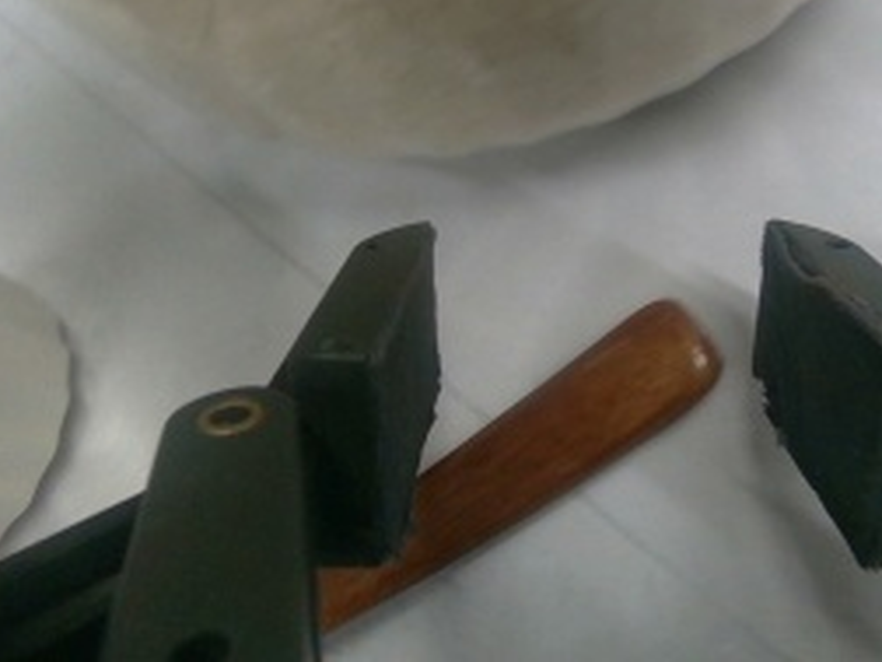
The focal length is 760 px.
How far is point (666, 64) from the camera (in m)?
0.107
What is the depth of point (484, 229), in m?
0.135
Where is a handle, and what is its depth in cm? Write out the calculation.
Pixel: (561, 436)
Edges: (477, 431), (536, 509)
Apparent span = sqrt((536 - 477)^2 + (509 - 431)^2) = 98 px
Physical span ≈ 1.4 cm
Depth = focal length * physical span / apparent span = 760 * 1.4 / 98 = 10.9 cm
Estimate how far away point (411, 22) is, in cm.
8.7
